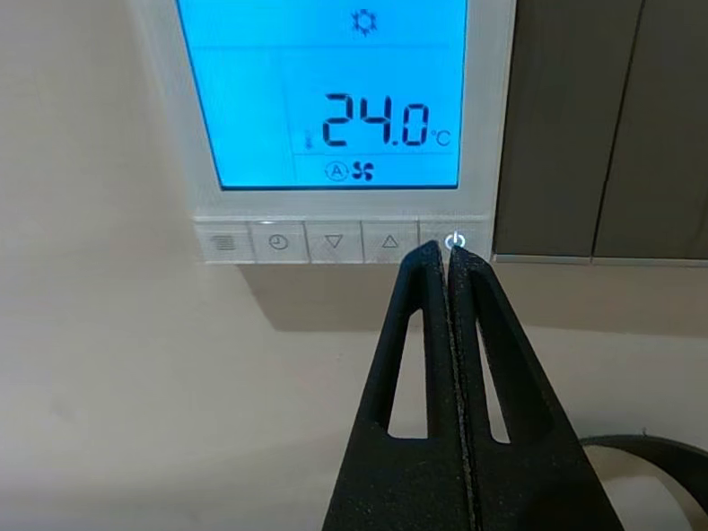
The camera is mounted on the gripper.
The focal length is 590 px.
[request] In terms of distance from the camera, by what margin does the spot at pixel (118, 404) exceed the spot at pixel (507, 95), in m? Number only.
[reply] 0.114
[request] what is distance between the spot at pixel (507, 95) and the spot at pixel (194, 125)
Give it in m. Number only.
[reply] 0.080
[request] If I'm looking through this camera, how far away is the spot at pixel (326, 365), in m? Number only.
[reply] 0.230
[request] How far into the scene is the spot at pixel (632, 323), counting from the camera, in m? Number only.
[reply] 0.204
